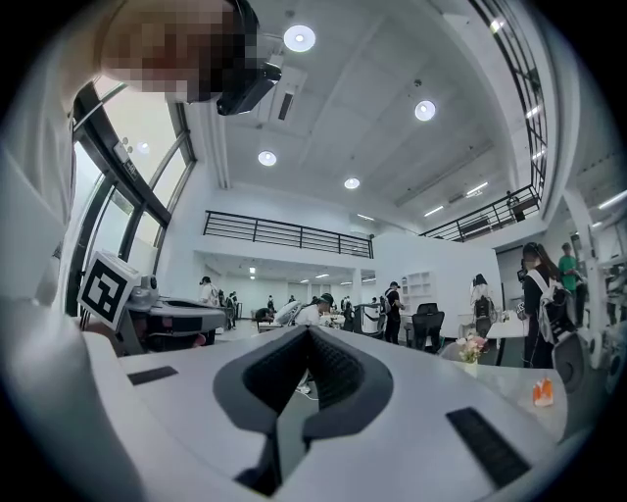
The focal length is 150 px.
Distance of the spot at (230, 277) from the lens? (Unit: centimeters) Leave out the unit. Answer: 646.6
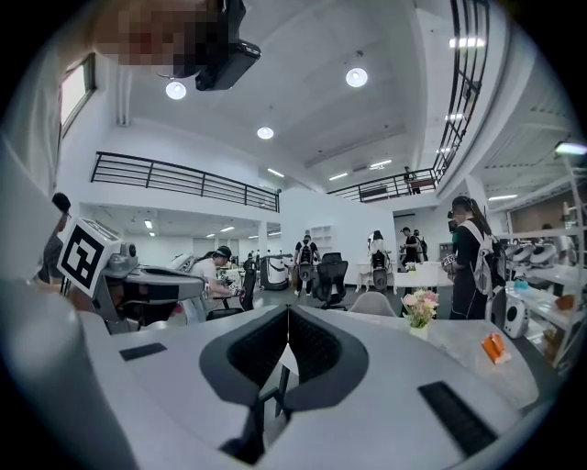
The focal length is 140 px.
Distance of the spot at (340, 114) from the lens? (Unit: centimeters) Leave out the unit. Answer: 388.9
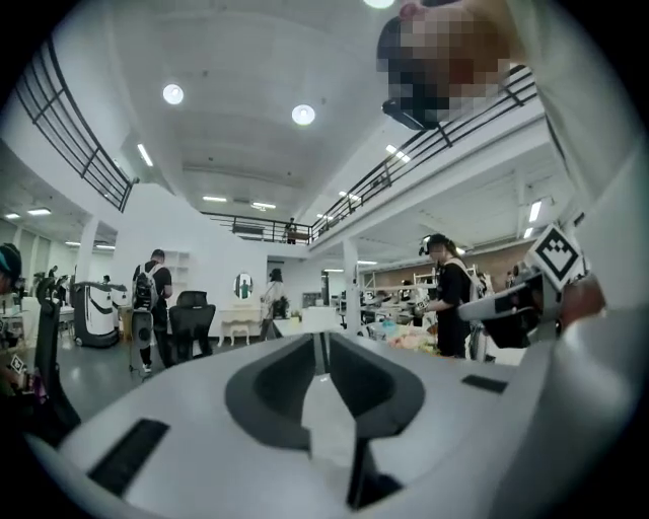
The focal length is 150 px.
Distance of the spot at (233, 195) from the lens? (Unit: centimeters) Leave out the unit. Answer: 674.4
